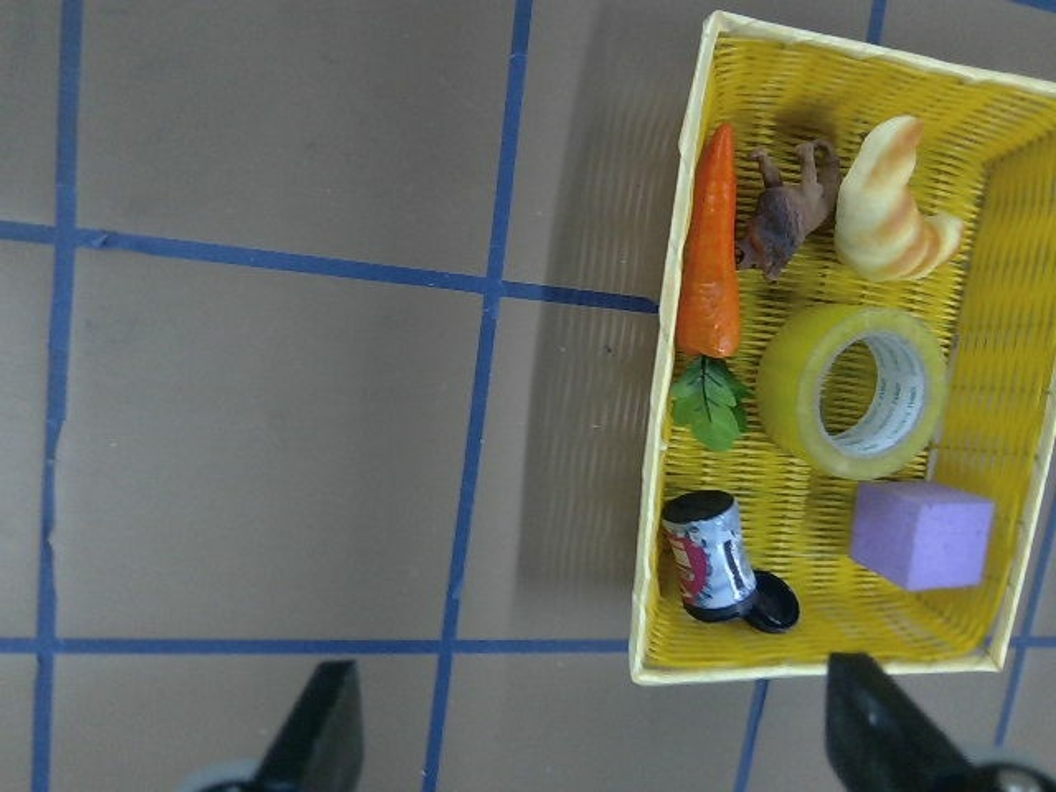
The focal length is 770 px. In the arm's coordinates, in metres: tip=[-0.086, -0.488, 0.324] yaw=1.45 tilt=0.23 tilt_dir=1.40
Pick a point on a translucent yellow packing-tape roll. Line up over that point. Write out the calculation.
Translucent yellow packing-tape roll: pixel (855, 388)
Where the gripper would land: (431, 427)
Gap right in the picture ~ 0.298 m
Gap up in the picture ~ 0.012 m
Picture right, in the arm's axes = (cos(yaw), sin(yaw)) = (cos(1.45), sin(1.45)) = (0.121, 0.993)
Picture up, in the arm's axes = (-sin(yaw), cos(yaw)) = (-0.993, 0.121)
Move = gap right * picture right + gap up * picture up = 0.298 * (0.121, 0.993) + 0.012 * (-0.993, 0.121) = (0.024, 0.297) m
Goal = tip + move = (-0.086, -0.488) + (0.024, 0.297) = (-0.062, -0.191) m
Length of the move = sqrt(0.024**2 + 0.297**2) = 0.298 m
Lined up before the move (within 0.02 m)? 0.298 >= 0.02, so no
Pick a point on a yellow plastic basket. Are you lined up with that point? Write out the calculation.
Yellow plastic basket: pixel (662, 413)
Where the gripper would land: (431, 427)
Gap right in the picture ~ 0.124 m
Gap up in the picture ~ 0.012 m
Picture right, in the arm's axes = (cos(yaw), sin(yaw)) = (cos(1.45), sin(1.45)) = (0.121, 0.993)
Picture up, in the arm's axes = (-sin(yaw), cos(yaw)) = (-0.993, 0.121)
Move = gap right * picture right + gap up * picture up = 0.124 * (0.121, 0.993) + 0.012 * (-0.993, 0.121) = (0.003, 0.125) m
Goal = tip + move = (-0.086, -0.488) + (0.003, 0.125) = (-0.083, -0.363) m
Length of the move = sqrt(0.003**2 + 0.125**2) = 0.125 m
Lined up (within 0.02 m)? 0.125 >= 0.02, so no
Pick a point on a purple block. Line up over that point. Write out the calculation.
Purple block: pixel (926, 537)
Where the gripper would land: (431, 427)
Gap right in the picture ~ 0.309 m
Gap up in the picture ~ -0.078 m
Picture right, in the arm's axes = (cos(yaw), sin(yaw)) = (cos(1.45), sin(1.45)) = (0.121, 0.993)
Picture up, in the arm's axes = (-sin(yaw), cos(yaw)) = (-0.993, 0.121)
Move = gap right * picture right + gap up * picture up = 0.309 * (0.121, 0.993) + (-0.078) * (-0.993, 0.121) = (0.115, 0.297) m
Goal = tip + move = (-0.086, -0.488) + (0.115, 0.297) = (0.029, -0.191) m
Length of the move = sqrt(0.115**2 + 0.297**2) = 0.318 m
Lined up before the move (within 0.02 m)? 0.318 >= 0.02, so no
